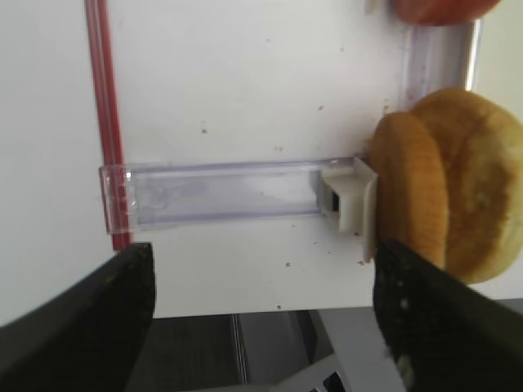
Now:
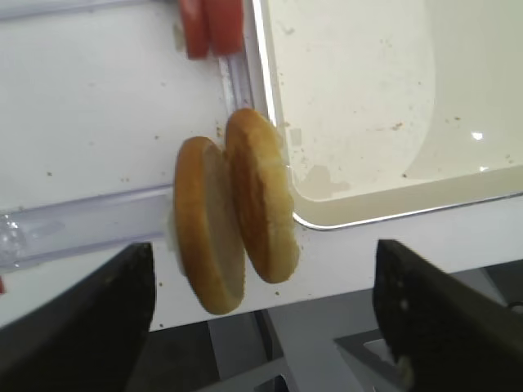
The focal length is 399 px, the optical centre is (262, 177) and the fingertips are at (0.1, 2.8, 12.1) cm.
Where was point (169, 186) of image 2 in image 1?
[329, 161]
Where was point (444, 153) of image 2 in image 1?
out of view
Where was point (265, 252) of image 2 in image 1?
[480, 250]
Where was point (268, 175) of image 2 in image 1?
[519, 165]
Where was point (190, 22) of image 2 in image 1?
out of view
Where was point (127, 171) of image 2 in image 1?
[282, 140]
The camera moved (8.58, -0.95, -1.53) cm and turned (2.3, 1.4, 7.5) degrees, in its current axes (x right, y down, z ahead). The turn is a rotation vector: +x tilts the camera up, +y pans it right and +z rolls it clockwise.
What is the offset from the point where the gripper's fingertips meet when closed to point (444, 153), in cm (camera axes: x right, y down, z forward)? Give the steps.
In image 1: out of view, so can't triangulate
Depth ≈ 25.9 cm
Right of the camera = (x − centre x) × depth / focal length = (444 − 262) × 25.9 / 399 = 11.8 cm
Down from the camera = (y − centre y) × depth / focal length = (153 − 177) × 25.9 / 399 = -1.6 cm
Offset = (right, down, depth) − fingertips = (11.8, -1.6, 25.9) − (0.1, 2.8, 12.1) = (11.7, -4.4, 13.8) cm
If I closed now, would that point be between the fingertips? no
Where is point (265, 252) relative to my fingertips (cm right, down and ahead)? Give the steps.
In image 1: (480, 250)
Lens distortion: small
Without the rotation = (480, 250) rotated by (-2.3, -1.4, -7.5) degrees = (478, 237)
Parallax in x = 478 − 265 = 213 px
Pixels from centre = 478 − 262 = 216 px
Depth = (focal length × move right − pixels from centre × move ahead) / parallax = (399 × 8.58 − 216 × (-1.53)) / 213 = (3423.42 − (-330.48)) / 213 = 3753.9 / 213 = 17.6 cm
Right of the camera = (x − centre x) × depth / focal length = (265 − 262) × 17.6 / 399 = 0.1 cm
Down from the camera = (y − centre y) × depth / focal length = (252 − 177) × 17.6 / 399 = 3.3 cm
Offset = (right, down, depth) − fingertips = (0.1, 3.3, 17.6) − (0.1, 2.8, 12.1) = (0.0, 0.5, 5.5) cm
If I closed now, would that point be between the fingertips? no
